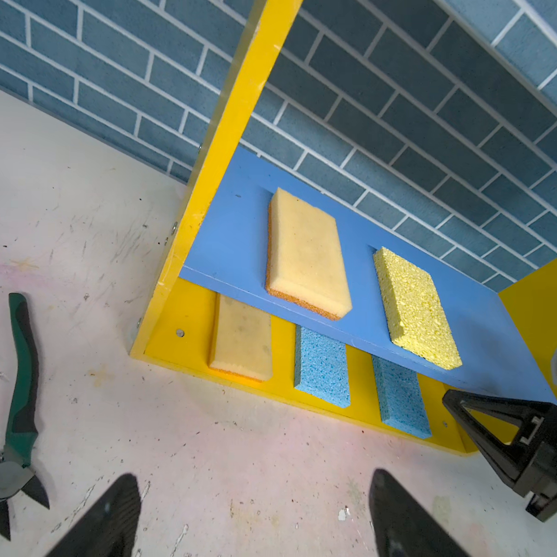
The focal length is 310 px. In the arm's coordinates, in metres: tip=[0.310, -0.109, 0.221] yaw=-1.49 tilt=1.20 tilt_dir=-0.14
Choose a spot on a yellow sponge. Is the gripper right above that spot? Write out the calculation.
Yellow sponge: at (416, 316)
Where the gripper would land: (113, 541)
Offset right in the picture ≈ 0.215 m
Offset up in the picture ≈ 0.162 m
Picture right, in the arm's axes = (cos(yaw), sin(yaw)) = (cos(-1.49), sin(-1.49)) = (0.081, -0.997)
Picture up, in the arm's axes = (-sin(yaw), cos(yaw)) = (0.997, 0.081)
Move = offset right * picture right + offset up * picture up = 0.215 * (0.081, -0.997) + 0.162 * (0.997, 0.081) = (0.179, -0.201) m
Goal = tip + move = (0.310, -0.109) + (0.179, -0.201) = (0.489, -0.310) m
Length of the move = sqrt(0.179^2 + (-0.201)^2) = 0.269 m
Lined up (within 0.02 m)? 0.269 >= 0.02, so no
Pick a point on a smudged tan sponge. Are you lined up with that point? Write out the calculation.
Smudged tan sponge: at (305, 263)
Where the gripper would land: (113, 541)
Offset right in the picture ≈ 0.077 m
Offset up in the picture ≈ 0.163 m
Picture right, in the arm's axes = (cos(yaw), sin(yaw)) = (cos(-1.49), sin(-1.49)) = (0.081, -0.997)
Picture up, in the arm's axes = (-sin(yaw), cos(yaw)) = (0.997, 0.081)
Move = offset right * picture right + offset up * picture up = 0.077 * (0.081, -0.997) + 0.163 * (0.997, 0.081) = (0.169, -0.064) m
Goal = tip + move = (0.310, -0.109) + (0.169, -0.064) = (0.479, -0.173) m
Length of the move = sqrt(0.169^2 + (-0.064)^2) = 0.181 m
Lined up (within 0.02 m)? 0.181 >= 0.02, so no
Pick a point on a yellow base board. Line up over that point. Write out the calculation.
Yellow base board: at (178, 352)
Where the gripper would land: (113, 541)
Offset right in the picture ≈ 0.024 m
Offset up in the picture ≈ 0.151 m
Picture right, in the arm's axes = (cos(yaw), sin(yaw)) = (cos(-1.49), sin(-1.49)) = (0.081, -0.997)
Picture up, in the arm's axes = (-sin(yaw), cos(yaw)) = (0.997, 0.081)
Move = offset right * picture right + offset up * picture up = 0.024 * (0.081, -0.997) + 0.151 * (0.997, 0.081) = (0.152, -0.012) m
Goal = tip + move = (0.310, -0.109) + (0.152, -0.012) = (0.462, -0.121) m
Length of the move = sqrt(0.152^2 + (-0.012)^2) = 0.152 m
Lined up to begin with (within 0.02 m)? 0.152 >= 0.02, so no
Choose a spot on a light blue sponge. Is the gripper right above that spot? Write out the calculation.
Light blue sponge: at (320, 354)
Where the gripper would land: (113, 541)
Offset right in the picture ≈ 0.205 m
Offset up in the picture ≈ 0.185 m
Picture right, in the arm's axes = (cos(yaw), sin(yaw)) = (cos(-1.49), sin(-1.49)) = (0.081, -0.997)
Picture up, in the arm's axes = (-sin(yaw), cos(yaw)) = (0.997, 0.081)
Move = offset right * picture right + offset up * picture up = 0.205 * (0.081, -0.997) + 0.185 * (0.997, 0.081) = (0.201, -0.189) m
Goal = tip + move = (0.310, -0.109) + (0.201, -0.189) = (0.511, -0.298) m
Length of the move = sqrt(0.201^2 + (-0.189)^2) = 0.276 m
Lined up (within 0.02 m)? 0.276 >= 0.02, so no
